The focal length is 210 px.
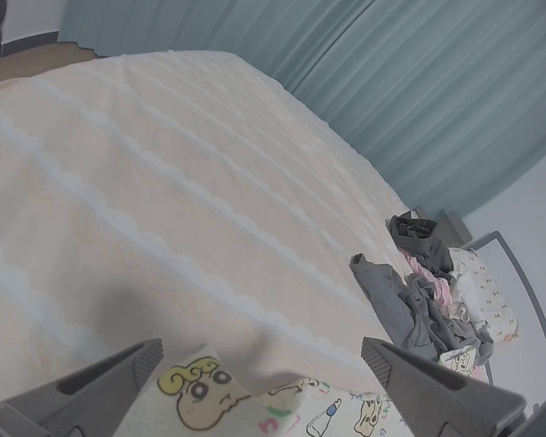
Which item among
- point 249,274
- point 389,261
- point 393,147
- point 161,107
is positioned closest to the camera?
point 249,274

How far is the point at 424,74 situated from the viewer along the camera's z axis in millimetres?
898

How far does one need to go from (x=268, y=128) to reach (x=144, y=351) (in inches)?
16.27

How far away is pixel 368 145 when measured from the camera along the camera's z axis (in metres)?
1.23

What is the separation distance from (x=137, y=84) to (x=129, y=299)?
0.990ft

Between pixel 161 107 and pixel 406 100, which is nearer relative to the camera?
pixel 161 107

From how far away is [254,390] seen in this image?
0.372 ft

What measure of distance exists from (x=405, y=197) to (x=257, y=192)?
156.7 centimetres

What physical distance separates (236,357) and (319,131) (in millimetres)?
726

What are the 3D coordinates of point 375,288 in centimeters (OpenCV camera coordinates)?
(14.6, 9.6, 27.2)

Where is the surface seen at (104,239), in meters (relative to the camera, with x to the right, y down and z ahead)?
(-0.111, 0.012, 0.114)

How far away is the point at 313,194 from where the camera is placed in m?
0.34

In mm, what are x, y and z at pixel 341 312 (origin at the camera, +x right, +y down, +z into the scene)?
(77, 103, 214)

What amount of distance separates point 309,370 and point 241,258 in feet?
0.37

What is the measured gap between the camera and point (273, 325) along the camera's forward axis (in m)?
0.15

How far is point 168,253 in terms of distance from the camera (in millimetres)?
139

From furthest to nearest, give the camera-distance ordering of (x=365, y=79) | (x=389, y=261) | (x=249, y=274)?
(x=365, y=79) → (x=389, y=261) → (x=249, y=274)

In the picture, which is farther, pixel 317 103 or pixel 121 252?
pixel 317 103

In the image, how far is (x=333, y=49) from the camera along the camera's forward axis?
0.90 meters

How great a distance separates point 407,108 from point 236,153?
1258 millimetres

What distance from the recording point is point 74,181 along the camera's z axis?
119mm

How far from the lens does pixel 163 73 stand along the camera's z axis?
1.016 feet

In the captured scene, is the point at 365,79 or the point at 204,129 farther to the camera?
the point at 365,79
